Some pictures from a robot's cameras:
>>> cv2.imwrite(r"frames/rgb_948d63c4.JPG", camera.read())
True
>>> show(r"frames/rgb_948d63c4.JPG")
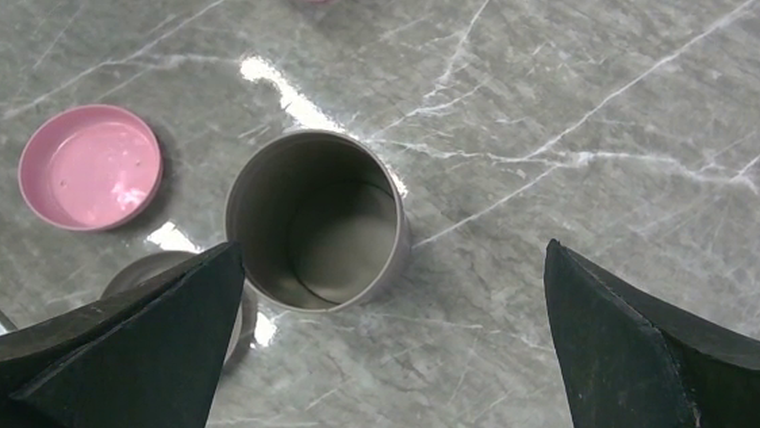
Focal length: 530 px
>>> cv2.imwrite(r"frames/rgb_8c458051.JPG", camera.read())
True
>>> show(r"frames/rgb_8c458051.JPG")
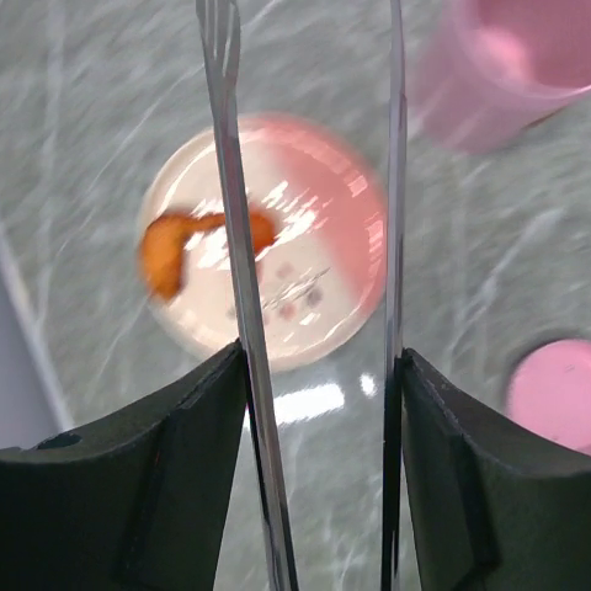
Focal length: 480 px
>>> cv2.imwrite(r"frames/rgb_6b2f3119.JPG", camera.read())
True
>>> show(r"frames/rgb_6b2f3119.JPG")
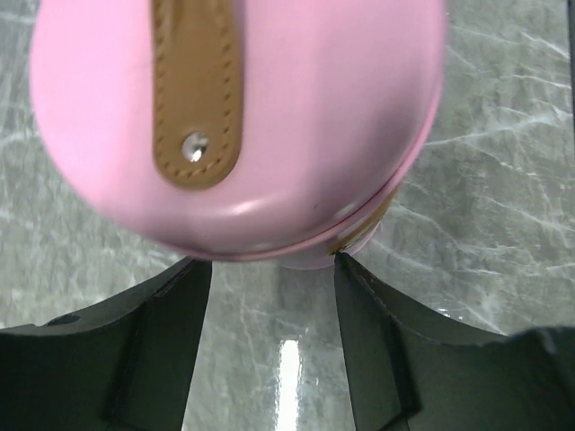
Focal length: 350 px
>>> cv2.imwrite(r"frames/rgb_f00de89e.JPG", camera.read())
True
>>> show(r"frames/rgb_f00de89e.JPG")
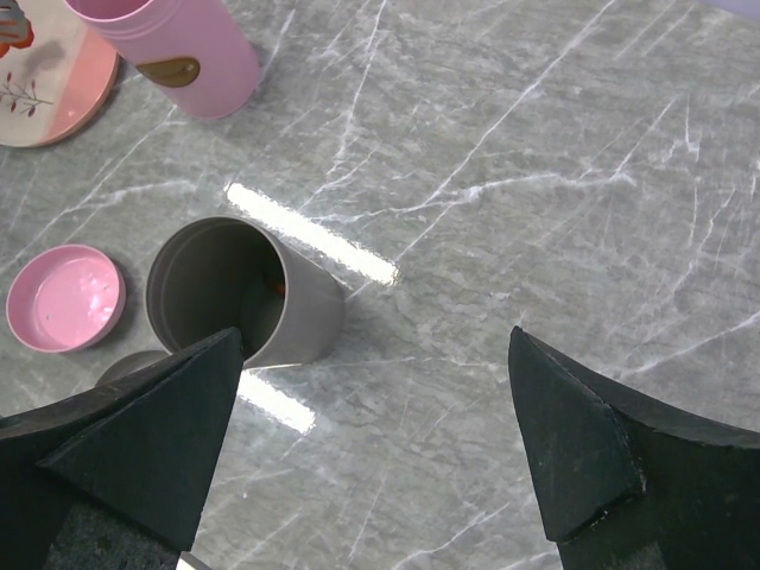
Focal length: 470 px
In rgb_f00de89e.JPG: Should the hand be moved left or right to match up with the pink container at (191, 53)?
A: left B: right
A
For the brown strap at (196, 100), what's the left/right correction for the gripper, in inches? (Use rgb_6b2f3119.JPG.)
Left 0.5 inches
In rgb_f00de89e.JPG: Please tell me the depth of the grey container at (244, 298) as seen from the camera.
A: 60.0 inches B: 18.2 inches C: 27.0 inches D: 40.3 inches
B
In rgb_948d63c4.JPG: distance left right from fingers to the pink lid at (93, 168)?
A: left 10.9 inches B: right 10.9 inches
A
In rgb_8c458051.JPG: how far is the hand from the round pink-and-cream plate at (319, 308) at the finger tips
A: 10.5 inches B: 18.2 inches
A
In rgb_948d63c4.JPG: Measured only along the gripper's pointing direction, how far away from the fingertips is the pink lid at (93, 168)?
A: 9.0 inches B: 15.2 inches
A
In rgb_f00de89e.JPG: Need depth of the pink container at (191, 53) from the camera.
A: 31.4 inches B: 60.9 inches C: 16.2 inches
C
